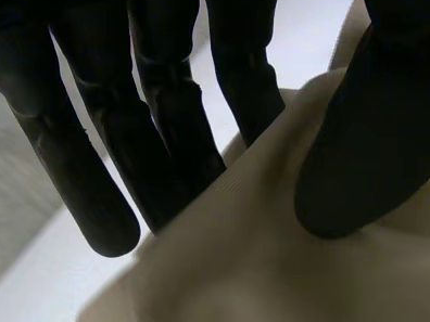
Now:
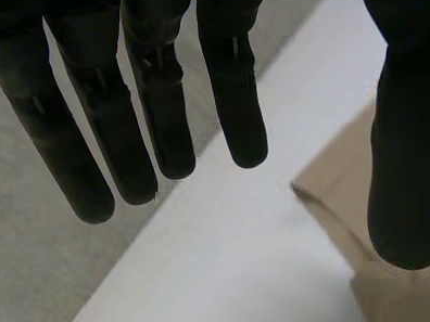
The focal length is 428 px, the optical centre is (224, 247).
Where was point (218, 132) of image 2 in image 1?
[50, 223]
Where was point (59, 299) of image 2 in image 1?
out of view
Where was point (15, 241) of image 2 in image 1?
out of view
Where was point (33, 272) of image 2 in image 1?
out of view
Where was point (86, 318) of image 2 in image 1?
out of view
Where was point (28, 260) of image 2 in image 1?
out of view
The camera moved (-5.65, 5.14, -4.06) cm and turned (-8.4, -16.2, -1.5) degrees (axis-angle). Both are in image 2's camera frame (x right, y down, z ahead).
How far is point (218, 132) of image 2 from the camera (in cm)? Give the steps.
Match in image 1: (50, 223)
Lens distortion: small
With the camera's turn undone = (50, 223) rotated by (8.4, 16.2, 1.5) degrees = (179, 160)
Parallax in x = 179 - 218 = -39 px
Pixels from centre = 179 - 224 = -45 px
Depth = (focal length · move right - pixels from centre · move ahead) / parallax = (428 · (-5.65) - (-45) · (-4.06)) / (-39) = (-2418.2 - 182.7) / (-39) = -2600.9 / (-39) = 66.7 cm
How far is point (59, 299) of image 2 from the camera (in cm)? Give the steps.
Match in image 1: out of view, so can't triangulate
Depth by eye ≈ 61.6 cm
